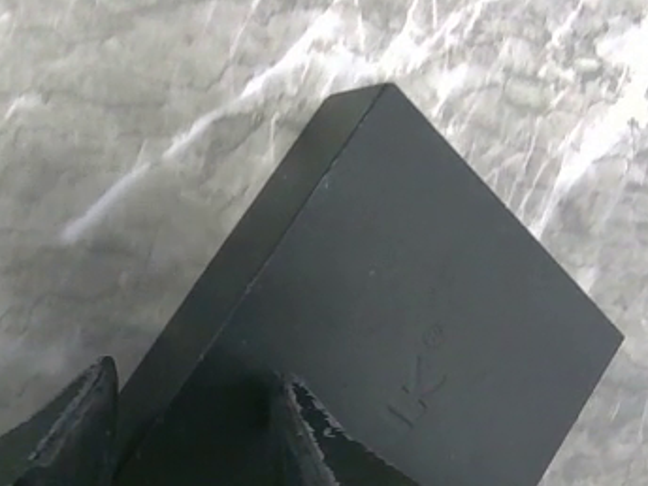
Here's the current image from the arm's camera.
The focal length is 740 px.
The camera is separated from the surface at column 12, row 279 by 14.5 cm.
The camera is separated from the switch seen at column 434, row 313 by 16.9 cm.
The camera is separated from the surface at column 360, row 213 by 15.8 cm.
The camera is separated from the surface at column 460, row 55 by 20.2 cm.
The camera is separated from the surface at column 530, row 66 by 21.5 cm.
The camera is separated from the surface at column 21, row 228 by 14.6 cm.
